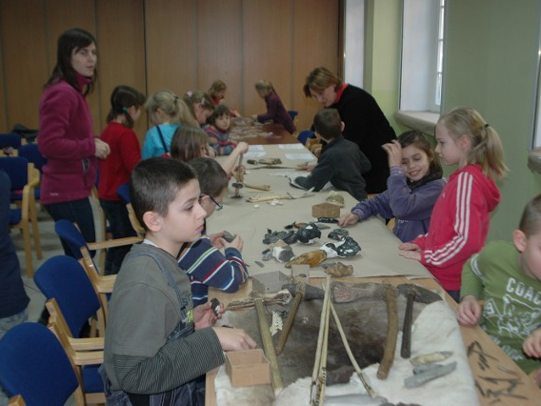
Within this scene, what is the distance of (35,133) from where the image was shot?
332 inches

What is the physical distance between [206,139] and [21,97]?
25.3 feet

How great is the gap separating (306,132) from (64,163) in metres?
4.62

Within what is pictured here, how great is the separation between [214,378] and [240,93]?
360 inches

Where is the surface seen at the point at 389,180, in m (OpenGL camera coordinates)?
(0.59, 0.11, -2.79)

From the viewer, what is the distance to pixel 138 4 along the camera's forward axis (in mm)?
9805

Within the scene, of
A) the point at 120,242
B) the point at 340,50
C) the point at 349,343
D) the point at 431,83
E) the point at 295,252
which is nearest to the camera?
the point at 349,343

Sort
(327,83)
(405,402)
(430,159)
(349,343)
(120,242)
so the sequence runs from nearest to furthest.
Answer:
(405,402)
(349,343)
(430,159)
(120,242)
(327,83)

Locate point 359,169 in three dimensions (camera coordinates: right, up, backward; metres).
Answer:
(0.61, 0.23, -3.83)

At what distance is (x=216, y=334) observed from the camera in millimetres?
1537

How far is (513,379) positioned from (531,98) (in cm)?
270

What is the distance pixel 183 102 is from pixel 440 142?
230cm

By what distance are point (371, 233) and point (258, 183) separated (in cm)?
149

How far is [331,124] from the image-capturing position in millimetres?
3774

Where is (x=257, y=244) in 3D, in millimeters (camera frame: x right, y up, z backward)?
(-59, -190, -2555)

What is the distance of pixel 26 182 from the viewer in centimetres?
552

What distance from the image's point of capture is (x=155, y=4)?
9.71 meters

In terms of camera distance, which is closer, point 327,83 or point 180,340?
point 180,340

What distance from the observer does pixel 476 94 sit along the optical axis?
4.54m

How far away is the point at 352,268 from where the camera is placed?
7.07 feet

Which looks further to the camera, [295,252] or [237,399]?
[295,252]

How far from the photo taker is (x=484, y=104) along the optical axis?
4358mm

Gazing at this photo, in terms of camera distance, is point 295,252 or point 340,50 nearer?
point 295,252
